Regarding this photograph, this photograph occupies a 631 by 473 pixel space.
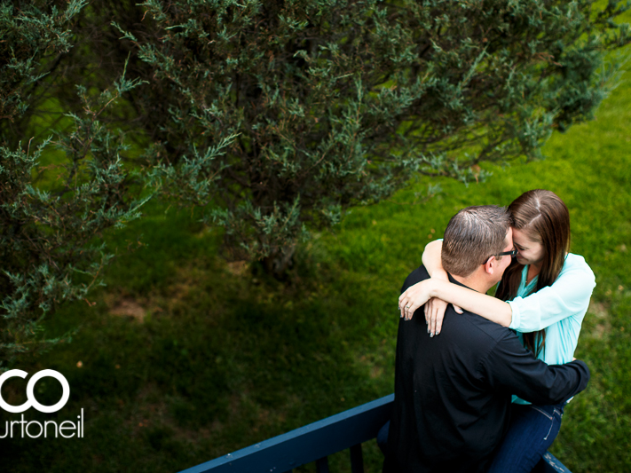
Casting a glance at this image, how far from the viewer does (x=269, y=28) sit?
10.7 ft

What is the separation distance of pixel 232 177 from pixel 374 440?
2.79m

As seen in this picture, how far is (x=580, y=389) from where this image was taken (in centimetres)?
231

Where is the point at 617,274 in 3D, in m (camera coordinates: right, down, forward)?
(3.82, 0.48, 5.87)

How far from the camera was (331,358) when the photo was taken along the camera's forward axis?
4.98 m

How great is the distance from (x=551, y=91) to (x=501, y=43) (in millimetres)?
828

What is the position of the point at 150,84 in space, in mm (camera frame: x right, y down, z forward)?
(-1286, -1182, 3551)

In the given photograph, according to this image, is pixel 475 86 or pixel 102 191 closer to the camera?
pixel 102 191

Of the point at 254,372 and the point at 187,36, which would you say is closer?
the point at 187,36

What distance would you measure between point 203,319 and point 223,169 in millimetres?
2027

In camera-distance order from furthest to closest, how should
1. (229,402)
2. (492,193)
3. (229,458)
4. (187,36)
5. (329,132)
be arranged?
(492,193) > (229,402) > (329,132) > (187,36) > (229,458)

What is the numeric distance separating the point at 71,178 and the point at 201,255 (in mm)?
3166

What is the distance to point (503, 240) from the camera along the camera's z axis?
2.42 meters

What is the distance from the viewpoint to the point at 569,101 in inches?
174

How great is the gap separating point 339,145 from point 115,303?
11.6 feet

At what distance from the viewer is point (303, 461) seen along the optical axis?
272 cm

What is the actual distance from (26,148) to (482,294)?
342 centimetres

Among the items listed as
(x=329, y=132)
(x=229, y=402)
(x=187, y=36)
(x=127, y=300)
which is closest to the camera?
(x=187, y=36)

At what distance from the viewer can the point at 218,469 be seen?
2.43 m

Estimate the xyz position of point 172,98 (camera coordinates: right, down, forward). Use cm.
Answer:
(-110, -106, 351)

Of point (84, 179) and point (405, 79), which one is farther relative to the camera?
point (405, 79)

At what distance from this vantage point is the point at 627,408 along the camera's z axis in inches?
178

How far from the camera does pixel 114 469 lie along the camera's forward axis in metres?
3.91
